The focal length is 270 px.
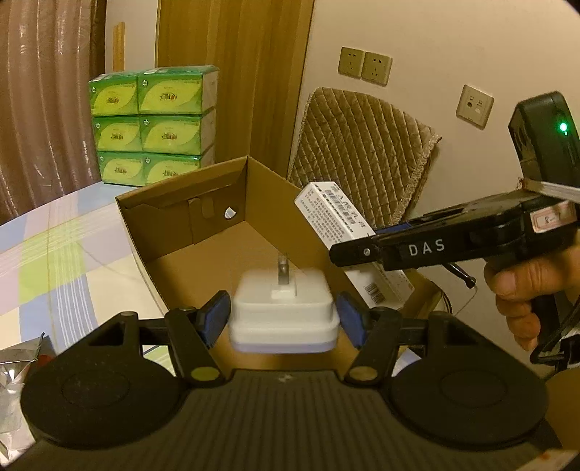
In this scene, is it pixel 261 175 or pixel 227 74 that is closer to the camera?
pixel 261 175

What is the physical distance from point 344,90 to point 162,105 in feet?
1.705

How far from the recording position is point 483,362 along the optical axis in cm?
5.3

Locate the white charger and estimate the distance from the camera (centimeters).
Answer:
(285,312), 13.1 centimeters

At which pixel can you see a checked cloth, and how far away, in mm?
(54, 254), 349 mm

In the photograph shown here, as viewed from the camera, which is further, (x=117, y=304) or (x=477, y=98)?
(x=477, y=98)

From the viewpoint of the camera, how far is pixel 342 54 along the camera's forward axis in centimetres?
68.1

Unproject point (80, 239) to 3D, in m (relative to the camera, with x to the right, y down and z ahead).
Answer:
(-0.373, 0.015, 0.389)

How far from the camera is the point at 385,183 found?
26.92 inches

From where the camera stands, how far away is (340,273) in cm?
34.6

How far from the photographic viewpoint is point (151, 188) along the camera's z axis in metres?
0.316

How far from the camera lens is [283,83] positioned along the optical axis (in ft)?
2.547

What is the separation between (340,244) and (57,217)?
22.32 inches

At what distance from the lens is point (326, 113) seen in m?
0.749

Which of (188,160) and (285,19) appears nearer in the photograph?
(188,160)

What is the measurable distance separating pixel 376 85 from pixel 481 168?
36.7 centimetres

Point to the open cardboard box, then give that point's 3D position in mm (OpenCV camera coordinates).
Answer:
[203, 232], at (-132, 2, 423)

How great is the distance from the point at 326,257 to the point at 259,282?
0.222 metres

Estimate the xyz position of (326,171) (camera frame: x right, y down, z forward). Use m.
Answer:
(0.126, -0.185, 0.814)

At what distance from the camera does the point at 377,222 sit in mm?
730
